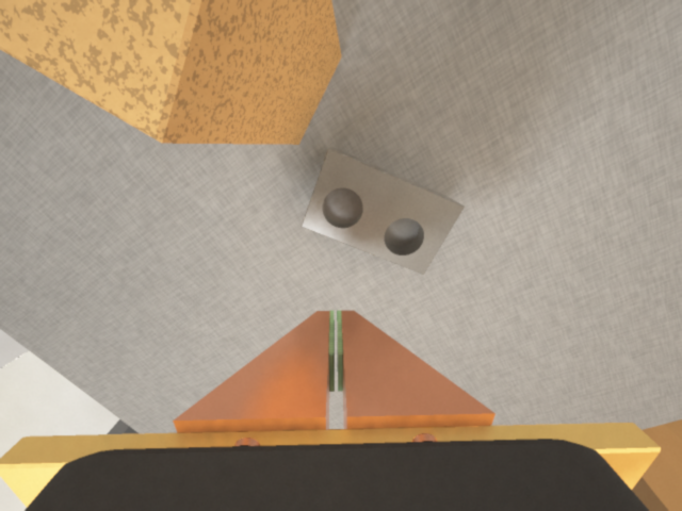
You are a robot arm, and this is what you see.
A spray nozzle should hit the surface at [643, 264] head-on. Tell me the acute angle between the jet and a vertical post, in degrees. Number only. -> 0
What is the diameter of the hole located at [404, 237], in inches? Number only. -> 0.9
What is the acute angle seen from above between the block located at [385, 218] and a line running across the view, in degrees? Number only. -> 22
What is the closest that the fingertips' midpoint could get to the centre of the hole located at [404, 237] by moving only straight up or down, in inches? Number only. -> 1.5
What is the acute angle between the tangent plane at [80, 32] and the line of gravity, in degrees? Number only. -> 90
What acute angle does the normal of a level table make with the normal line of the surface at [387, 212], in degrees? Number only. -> 0
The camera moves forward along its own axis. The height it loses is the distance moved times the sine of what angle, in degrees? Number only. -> 67
